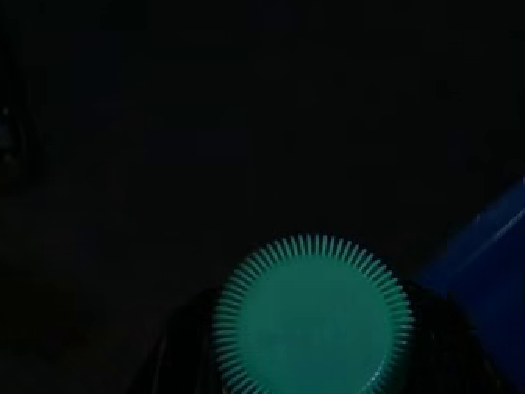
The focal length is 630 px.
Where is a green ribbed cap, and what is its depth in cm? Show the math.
Location: (314, 318)
Edge pixels: (214, 317), (405, 359)
Size in the image = sqrt((405 - 214)**2 + (359 - 317)**2) = 196 px
Real size ~ 2.7 cm
Depth = focal length * real size / size in the image = 630 * 2.7 / 196 = 8.7 cm
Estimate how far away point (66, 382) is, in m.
0.617
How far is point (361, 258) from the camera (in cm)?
9.1
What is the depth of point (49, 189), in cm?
58.1
